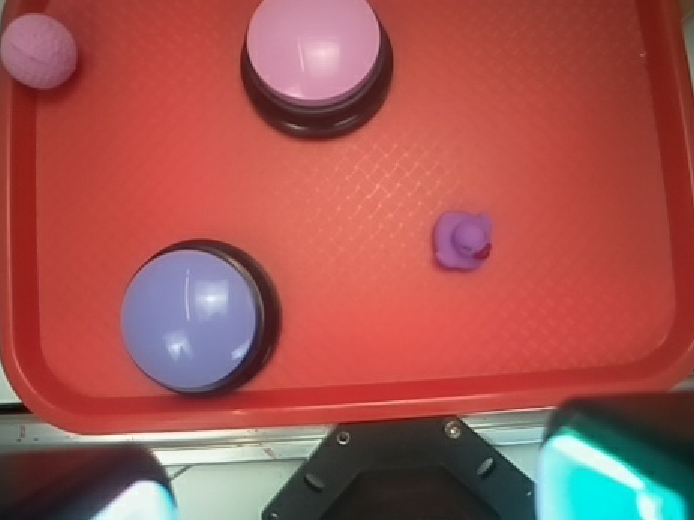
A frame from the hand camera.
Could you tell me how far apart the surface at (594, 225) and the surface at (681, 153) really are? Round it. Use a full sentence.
The estimated distance from the surface at (681, 153) to the surface at (594, 225) is 7 centimetres.
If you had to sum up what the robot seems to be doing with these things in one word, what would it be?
Sorting
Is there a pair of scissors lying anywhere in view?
No, there are no scissors in view.
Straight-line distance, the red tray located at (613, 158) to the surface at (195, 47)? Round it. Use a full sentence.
Between the red tray located at (613, 158) and the surface at (195, 47), the distance is 26 centimetres.
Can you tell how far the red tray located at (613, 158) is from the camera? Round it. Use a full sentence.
Relative to the camera, the red tray located at (613, 158) sits at a depth of 29 centimetres.
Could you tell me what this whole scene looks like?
A red tray with a raised rim holds two dome-topped push buttons on black bases, one pink and one blue-violet, along with a small purple rubber duck. A pink textured ball sits near the upper left corner. Dark gripper parts show along the bottom edge, one of them with a bright teal surface.
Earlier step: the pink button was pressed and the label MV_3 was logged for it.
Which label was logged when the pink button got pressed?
It was MV_3.
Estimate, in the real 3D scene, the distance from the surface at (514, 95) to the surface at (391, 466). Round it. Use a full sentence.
A straight line from the surface at (514, 95) to the surface at (391, 466) would be 22 centimetres long.
